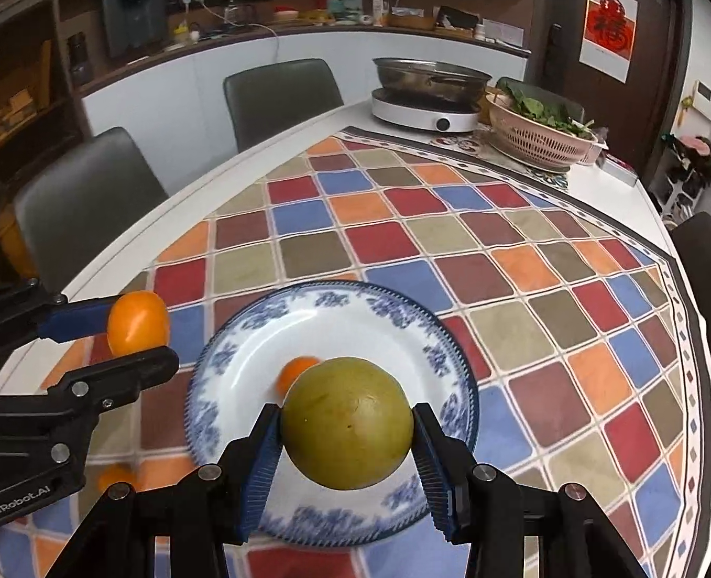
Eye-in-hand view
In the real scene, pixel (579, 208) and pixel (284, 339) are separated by 0.526 meters, point to point.
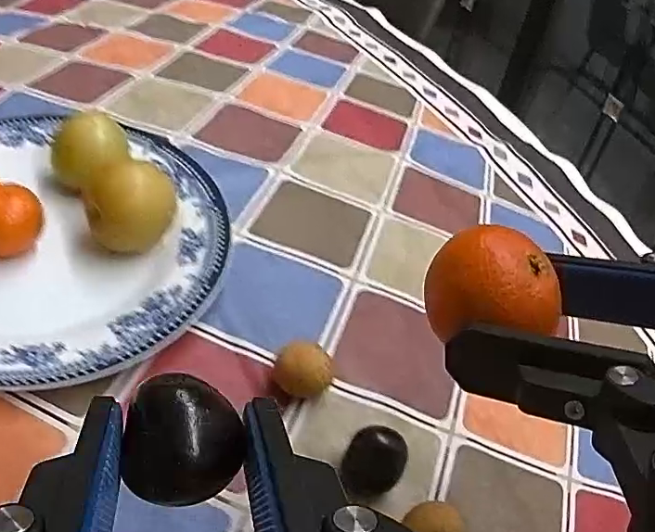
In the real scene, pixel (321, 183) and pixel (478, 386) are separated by 0.266 meters, point to point.
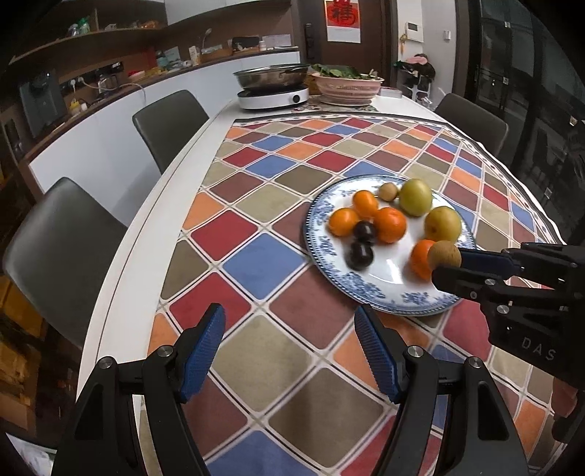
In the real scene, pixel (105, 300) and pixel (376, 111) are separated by 0.823 meters, point to point.
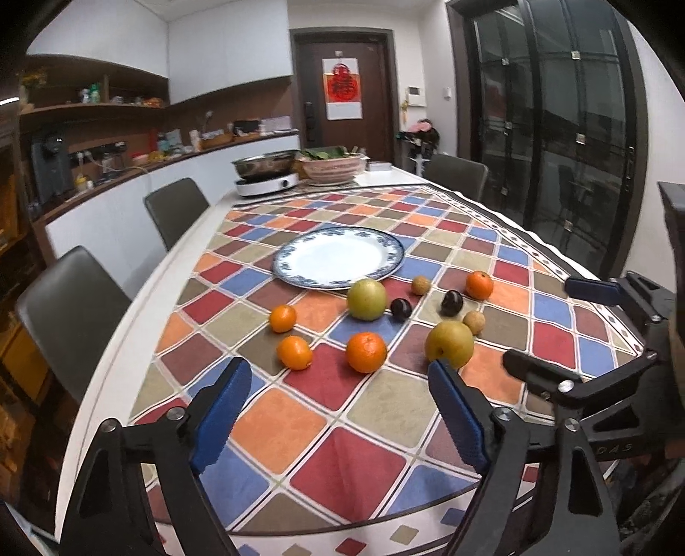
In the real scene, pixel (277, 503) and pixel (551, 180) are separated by 1.731 meters, point to point.
